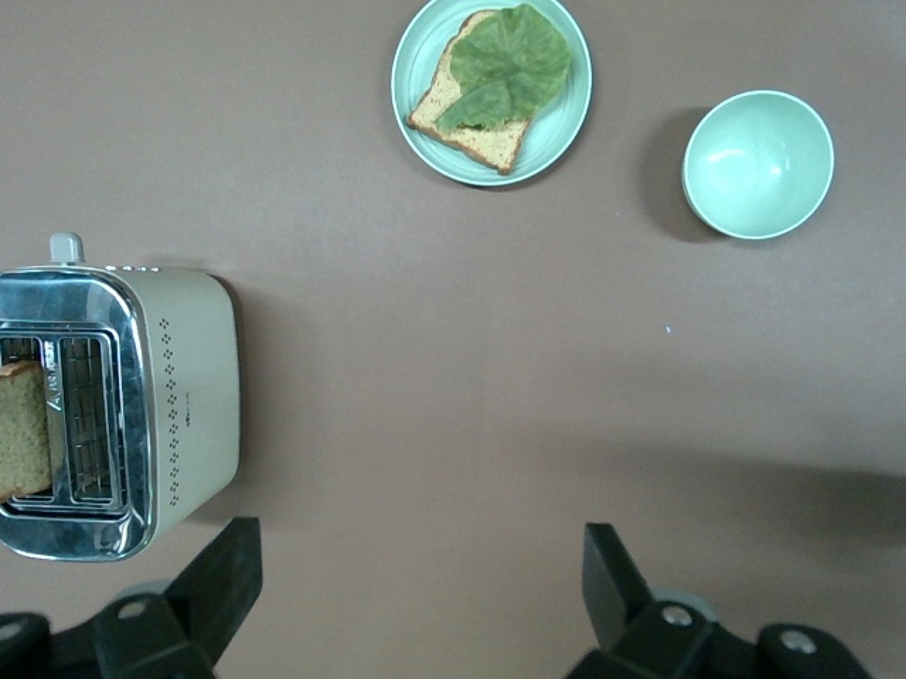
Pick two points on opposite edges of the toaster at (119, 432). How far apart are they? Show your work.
Physical size: about 25.7 cm
Opposite edges: (119, 266), (119, 559)
Size in the image = 559 - 266 = 293 px
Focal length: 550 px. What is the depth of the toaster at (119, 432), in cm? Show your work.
Depth = focal length * physical size / size in the image = 550 * 25.7 / 293 = 48.2 cm
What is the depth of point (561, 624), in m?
0.628
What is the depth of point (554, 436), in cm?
60.2
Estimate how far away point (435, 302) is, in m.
0.593
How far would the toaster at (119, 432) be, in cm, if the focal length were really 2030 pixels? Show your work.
Depth = focal length * physical size / size in the image = 2030 * 25.7 / 293 = 178.1 cm
